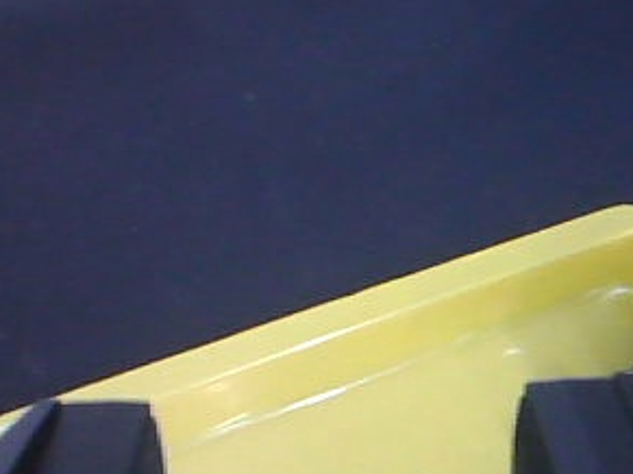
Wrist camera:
distance camera to point (275, 357) ... 39 centimeters.
point (527, 420) depth (from camera) ... 11 centimeters.
viewer distance to point (551, 288) ... 45 centimeters.
sensor-to-point (272, 222) distance ... 45 centimeters.
point (305, 203) range from camera ... 46 centimeters.
point (92, 198) camera depth ... 45 centimeters.
